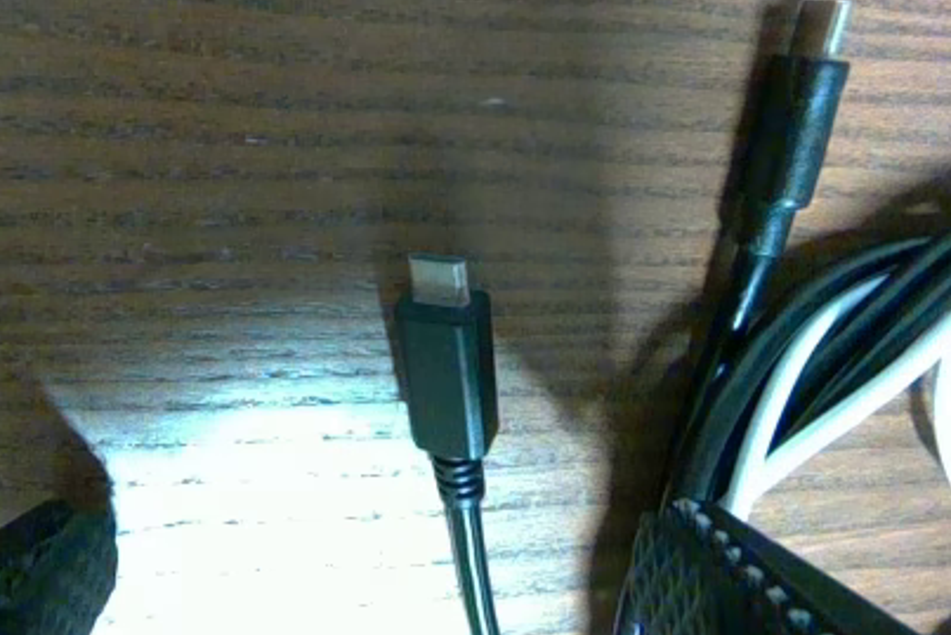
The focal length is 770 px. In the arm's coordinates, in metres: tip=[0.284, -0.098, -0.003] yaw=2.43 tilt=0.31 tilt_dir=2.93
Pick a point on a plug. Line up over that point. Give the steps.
Plug: pixel (447, 359)
Going straight down, the gripper lands at: (349, 501)
Gap right in the image ~ 0.009 m
Gap up in the image ~ 0.025 m
Image right, in the arm's axes = (cos(yaw), sin(yaw)) = (cos(2.43), sin(2.43)) = (-0.757, 0.653)
Image up, in the arm's axes = (-sin(yaw), cos(yaw)) = (-0.653, -0.757)
Move = gap right * image right + gap up * image up = 0.009 * (-0.757, 0.653) + 0.025 * (-0.653, -0.757) = (-0.023, -0.013) m
New position = tip + move = (0.284, -0.098) + (-0.023, -0.013) = (0.261, -0.111) m
Distance to move = sqrt((-0.023)**2 + (-0.013)**2) = 0.026 m
Lined up before the move (within 0.02 m)? 0.026 >= 0.02, so no
